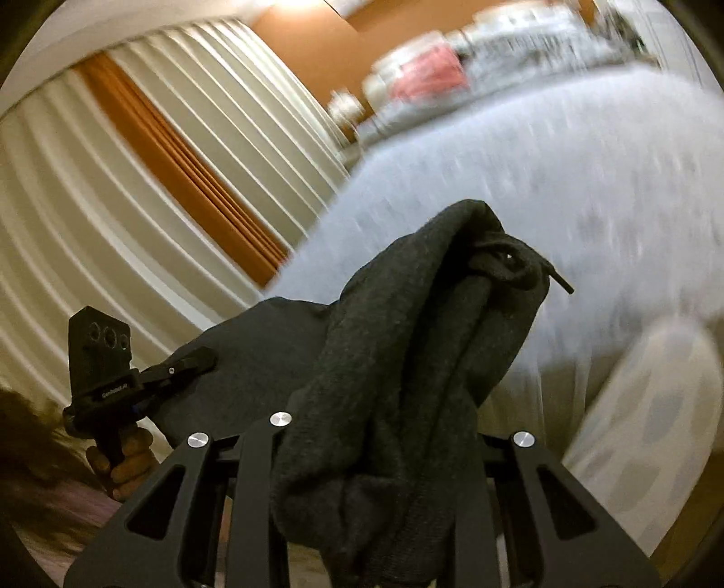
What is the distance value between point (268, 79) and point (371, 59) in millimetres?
833

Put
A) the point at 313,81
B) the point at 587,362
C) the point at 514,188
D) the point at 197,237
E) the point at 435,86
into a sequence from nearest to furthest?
the point at 587,362 < the point at 514,188 < the point at 435,86 < the point at 197,237 < the point at 313,81

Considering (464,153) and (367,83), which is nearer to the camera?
(464,153)

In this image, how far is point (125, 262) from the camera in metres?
0.85

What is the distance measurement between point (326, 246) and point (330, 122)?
212.2 cm

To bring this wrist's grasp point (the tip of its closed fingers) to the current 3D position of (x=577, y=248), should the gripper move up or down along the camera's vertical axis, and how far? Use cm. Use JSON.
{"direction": "up", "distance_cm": 9.0}

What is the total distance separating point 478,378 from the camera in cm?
9.0

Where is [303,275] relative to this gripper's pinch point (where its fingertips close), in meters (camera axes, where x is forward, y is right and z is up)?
(0.512, -0.132, 0.082)

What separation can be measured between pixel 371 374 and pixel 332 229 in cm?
68.8

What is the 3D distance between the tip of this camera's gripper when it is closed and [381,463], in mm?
63

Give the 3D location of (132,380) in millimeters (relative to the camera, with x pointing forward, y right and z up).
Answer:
(134, -151, -56)

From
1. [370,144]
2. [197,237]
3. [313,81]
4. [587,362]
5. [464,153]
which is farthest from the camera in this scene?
[313,81]

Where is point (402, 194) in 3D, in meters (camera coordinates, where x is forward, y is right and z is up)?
(0.613, 0.099, 0.233)

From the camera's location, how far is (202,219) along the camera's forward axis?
123.8 cm

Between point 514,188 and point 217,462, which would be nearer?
point 217,462

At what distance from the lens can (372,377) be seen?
75 mm

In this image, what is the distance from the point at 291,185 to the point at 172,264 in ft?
3.20

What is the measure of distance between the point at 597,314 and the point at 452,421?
22.2 centimetres

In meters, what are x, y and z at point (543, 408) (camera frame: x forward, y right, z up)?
(0.178, 0.149, -0.092)

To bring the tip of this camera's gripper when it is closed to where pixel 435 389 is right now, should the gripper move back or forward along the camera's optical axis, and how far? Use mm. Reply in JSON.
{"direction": "back", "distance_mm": 47}

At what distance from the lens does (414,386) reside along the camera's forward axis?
0.08 meters

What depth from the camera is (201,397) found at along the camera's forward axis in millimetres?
169

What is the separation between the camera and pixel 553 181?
32.9cm

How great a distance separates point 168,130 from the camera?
39.00 inches

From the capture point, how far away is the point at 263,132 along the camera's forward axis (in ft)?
5.24

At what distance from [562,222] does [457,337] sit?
0.31m

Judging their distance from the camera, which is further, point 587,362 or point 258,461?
point 587,362
